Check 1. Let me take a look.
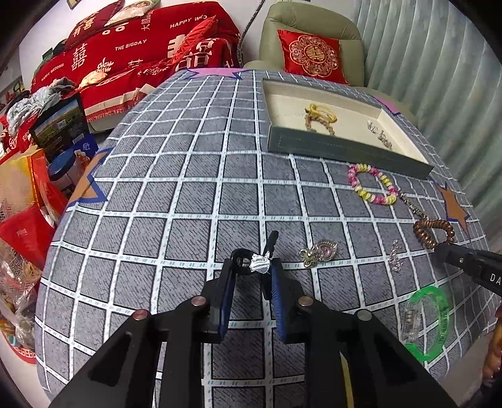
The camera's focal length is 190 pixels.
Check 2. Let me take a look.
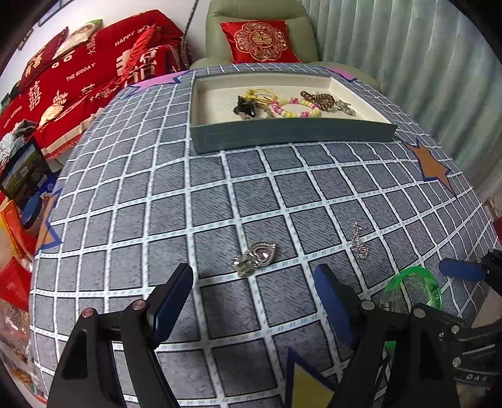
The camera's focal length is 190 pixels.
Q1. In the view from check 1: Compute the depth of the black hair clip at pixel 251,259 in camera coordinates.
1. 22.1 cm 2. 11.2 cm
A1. 2. 11.2 cm

